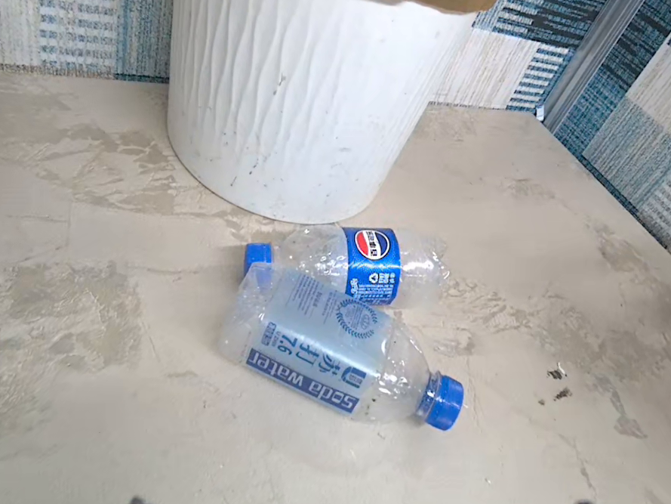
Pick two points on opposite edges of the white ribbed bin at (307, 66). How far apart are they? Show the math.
Physical size ≈ 20.1 cm
Opposite edges: (172, 23), (409, 135)
Apparent size = √((409 - 172)² + (135 - 23)²) = 262 px
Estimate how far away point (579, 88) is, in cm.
84.4
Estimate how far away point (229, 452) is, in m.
0.298
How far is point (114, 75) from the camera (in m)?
0.516
